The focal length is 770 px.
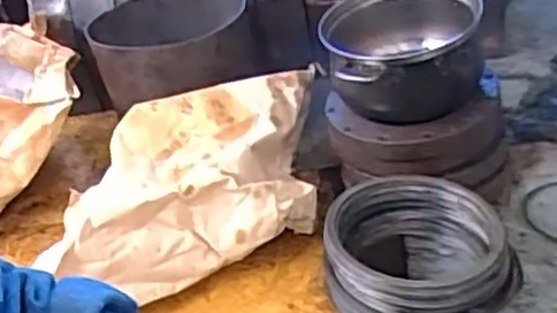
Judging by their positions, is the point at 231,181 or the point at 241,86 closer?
the point at 231,181

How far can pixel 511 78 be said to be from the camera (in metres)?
1.432

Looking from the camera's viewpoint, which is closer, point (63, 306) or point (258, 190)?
point (63, 306)

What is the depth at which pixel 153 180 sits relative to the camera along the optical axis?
3.452ft

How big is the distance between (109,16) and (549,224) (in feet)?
2.560

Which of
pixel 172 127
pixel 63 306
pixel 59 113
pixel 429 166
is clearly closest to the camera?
pixel 63 306

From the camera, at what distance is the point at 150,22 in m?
1.360

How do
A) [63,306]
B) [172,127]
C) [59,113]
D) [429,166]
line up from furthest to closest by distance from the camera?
[59,113]
[172,127]
[429,166]
[63,306]

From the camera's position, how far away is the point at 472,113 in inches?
40.05

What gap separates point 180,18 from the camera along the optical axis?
134.8 centimetres

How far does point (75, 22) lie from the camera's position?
1.595 m

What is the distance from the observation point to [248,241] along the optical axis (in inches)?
41.96

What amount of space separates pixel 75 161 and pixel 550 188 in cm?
85.6

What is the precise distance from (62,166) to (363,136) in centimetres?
68.0

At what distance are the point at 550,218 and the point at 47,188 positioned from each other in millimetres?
859

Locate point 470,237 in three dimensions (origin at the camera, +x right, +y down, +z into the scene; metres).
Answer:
(0.249, 0.105, 1.029)

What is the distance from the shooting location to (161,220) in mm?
1050

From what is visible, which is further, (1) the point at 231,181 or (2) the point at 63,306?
(1) the point at 231,181

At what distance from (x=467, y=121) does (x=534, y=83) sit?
407mm

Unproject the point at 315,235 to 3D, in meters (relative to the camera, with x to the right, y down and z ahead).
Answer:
(0.053, 0.114, 1.124)

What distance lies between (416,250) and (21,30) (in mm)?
889

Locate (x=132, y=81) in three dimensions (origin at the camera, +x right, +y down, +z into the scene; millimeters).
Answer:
(-240, -124, 1252)

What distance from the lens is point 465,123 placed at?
1005mm
